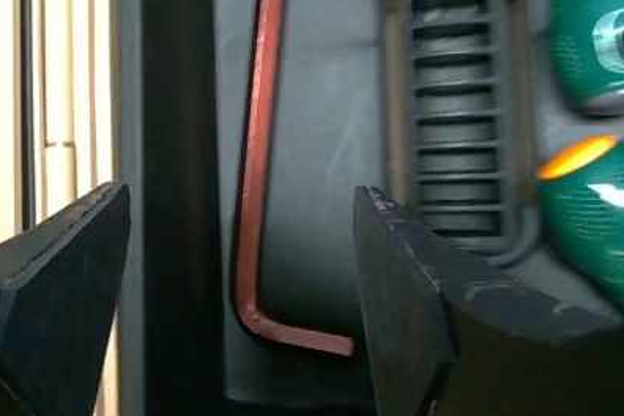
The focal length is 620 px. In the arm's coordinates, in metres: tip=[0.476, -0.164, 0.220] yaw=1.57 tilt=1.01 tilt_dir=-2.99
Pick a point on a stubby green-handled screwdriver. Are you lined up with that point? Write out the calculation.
Stubby green-handled screwdriver: pixel (609, 21)
Spot straight below the gripper: (296, 197)
Error right in the picture ≈ 0.094 m
Error up in the picture ≈ 0.048 m
Picture right, in the arm's axes = (cos(yaw), sin(yaw)) = (cos(1.57), sin(1.57)) = (0.001, 1.000)
Picture up, in the arm's axes = (-sin(yaw), cos(yaw)) = (-1.000, 0.001)
Move = error right * picture right + error up * picture up = 0.094 * (0.001, 1.000) + 0.048 * (-1.000, 0.001) = (-0.048, 0.094) m
New position = tip + move = (0.476, -0.164) + (-0.048, 0.094) = (0.428, -0.070) m
Distance to move = sqrt((-0.048)^2 + 0.094^2) = 0.106 m
Lined up (within 0.02 m)? 0.106 >= 0.02, so no
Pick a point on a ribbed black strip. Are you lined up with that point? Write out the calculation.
Ribbed black strip: pixel (457, 29)
Spot straight below the gripper: (296, 197)
Error right in the picture ≈ 0.053 m
Error up in the picture ≈ 0.044 m
Picture right, in the arm's axes = (cos(yaw), sin(yaw)) = (cos(1.57), sin(1.57)) = (0.001, 1.000)
Picture up, in the arm's axes = (-sin(yaw), cos(yaw)) = (-1.000, 0.001)
Move = error right * picture right + error up * picture up = 0.053 * (0.001, 1.000) + 0.044 * (-1.000, 0.001) = (-0.044, 0.053) m
New position = tip + move = (0.476, -0.164) + (-0.044, 0.053) = (0.432, -0.111) m
Distance to move = sqrt((-0.044)^2 + 0.053^2) = 0.069 m
Lined up (within 0.02 m)? 0.069 >= 0.02, so no
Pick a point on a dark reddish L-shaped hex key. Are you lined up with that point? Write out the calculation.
Dark reddish L-shaped hex key: pixel (260, 107)
Spot straight below the gripper: (296, 197)
Error right in the picture ≈ -0.013 m
Error up in the picture ≈ 0.032 m
Picture right, in the arm's axes = (cos(yaw), sin(yaw)) = (cos(1.57), sin(1.57)) = (0.001, 1.000)
Picture up, in the arm's axes = (-sin(yaw), cos(yaw)) = (-1.000, 0.001)
Move = error right * picture right + error up * picture up = -0.013 * (0.001, 1.000) + 0.032 * (-1.000, 0.001) = (-0.032, -0.013) m
New position = tip + move = (0.476, -0.164) + (-0.032, -0.013) = (0.444, -0.177) m
Distance to move = sqrt((-0.032)^2 + (-0.013)^2) = 0.035 m
Lined up (within 0.02 m)? 0.035 >= 0.02, so no
